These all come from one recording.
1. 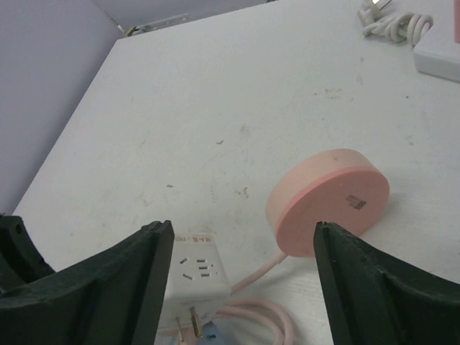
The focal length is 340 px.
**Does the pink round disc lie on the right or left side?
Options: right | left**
right

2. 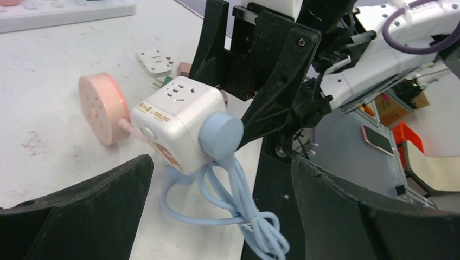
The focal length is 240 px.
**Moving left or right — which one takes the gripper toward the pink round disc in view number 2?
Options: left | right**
left

